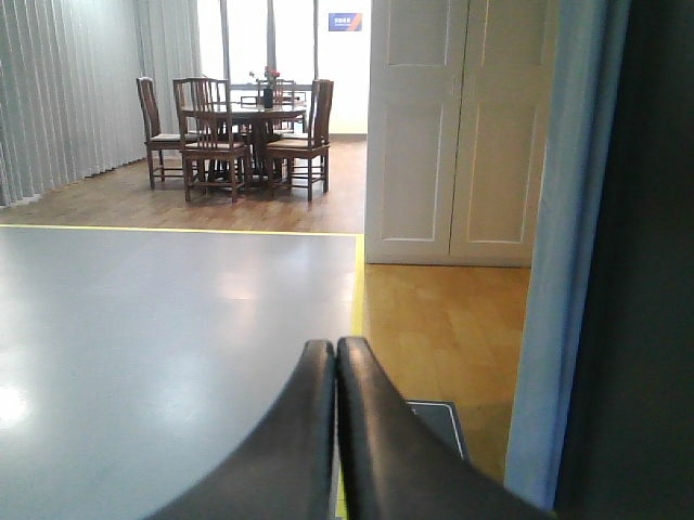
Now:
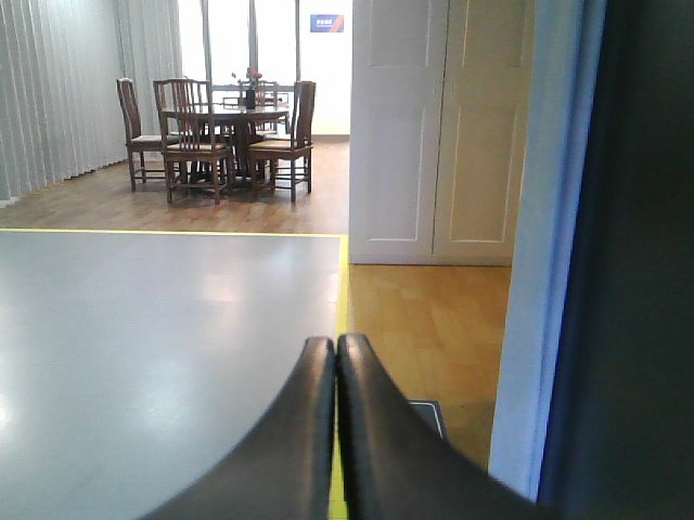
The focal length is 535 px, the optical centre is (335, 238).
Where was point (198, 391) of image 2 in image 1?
[215, 388]
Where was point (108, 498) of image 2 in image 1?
[126, 493]
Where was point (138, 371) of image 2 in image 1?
[155, 367]
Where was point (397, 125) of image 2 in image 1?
[415, 124]
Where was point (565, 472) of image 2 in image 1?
[583, 478]
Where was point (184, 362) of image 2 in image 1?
[201, 359]
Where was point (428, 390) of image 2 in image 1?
[444, 391]
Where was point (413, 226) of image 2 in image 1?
[430, 226]
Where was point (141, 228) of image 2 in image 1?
[159, 225]
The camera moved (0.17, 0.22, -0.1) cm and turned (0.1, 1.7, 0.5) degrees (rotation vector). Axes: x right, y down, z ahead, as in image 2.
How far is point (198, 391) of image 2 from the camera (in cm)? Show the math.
Same point in image 1: (215, 388)
Lens distortion: small
Without the rotation = (215, 388) rotated by (-0.1, -1.7, -0.5) degrees = (199, 391)
Disparity in x = 199 - 198 = 1 px, too small to triangulate
Estimated depth ~ 182.1 cm
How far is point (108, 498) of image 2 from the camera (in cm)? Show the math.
Same point in image 1: (126, 493)
Lens distortion: small
Without the rotation = (126, 493) rotated by (-0.1, -1.7, -0.5) degrees = (110, 499)
Disparity in x = 110 - 108 = 2 px, too small to triangulate
Estimated depth ~ 138.1 cm
